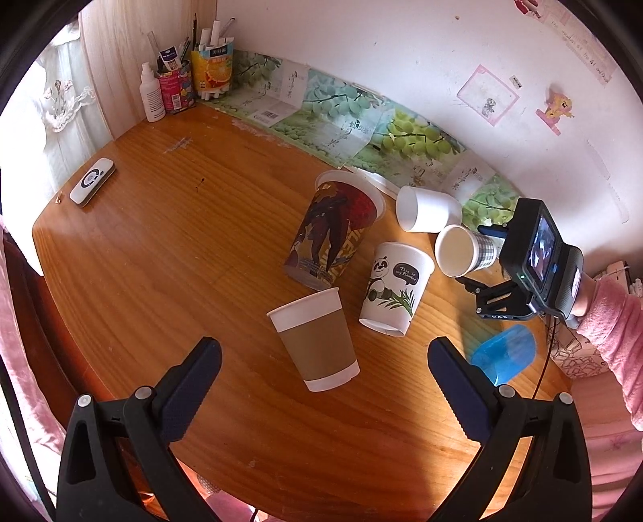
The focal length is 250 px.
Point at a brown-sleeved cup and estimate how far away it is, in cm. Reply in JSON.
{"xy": [317, 341], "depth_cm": 19.9}
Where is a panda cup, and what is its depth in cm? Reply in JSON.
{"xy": [394, 292], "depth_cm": 23.3}
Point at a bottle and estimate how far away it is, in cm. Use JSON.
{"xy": [151, 94], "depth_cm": 28.9}
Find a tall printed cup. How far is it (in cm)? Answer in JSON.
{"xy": [331, 229], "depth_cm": 23.5}
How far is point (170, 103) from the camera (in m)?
0.341
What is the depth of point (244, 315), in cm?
25.0
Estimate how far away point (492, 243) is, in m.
0.306
